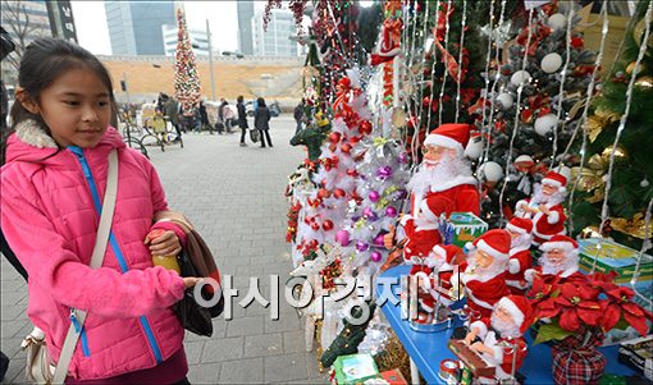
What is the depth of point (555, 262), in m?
1.161
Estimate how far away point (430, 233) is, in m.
1.578
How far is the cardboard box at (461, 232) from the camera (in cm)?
153.5
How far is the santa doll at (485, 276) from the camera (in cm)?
116.9
